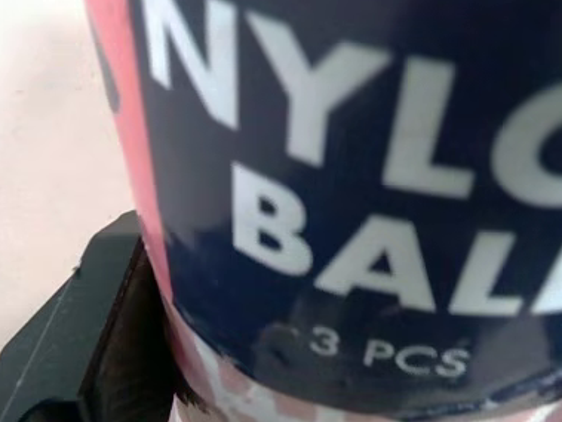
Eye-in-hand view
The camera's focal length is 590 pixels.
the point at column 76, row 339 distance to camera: 6.4 centimeters
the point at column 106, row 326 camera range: 6.5 centimeters
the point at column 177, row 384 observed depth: 7.8 centimeters
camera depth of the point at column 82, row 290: 6.9 centimeters
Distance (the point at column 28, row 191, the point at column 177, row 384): 7.7 centimeters
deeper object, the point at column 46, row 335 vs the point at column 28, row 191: the point at column 28, row 191
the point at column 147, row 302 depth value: 7.2 centimeters
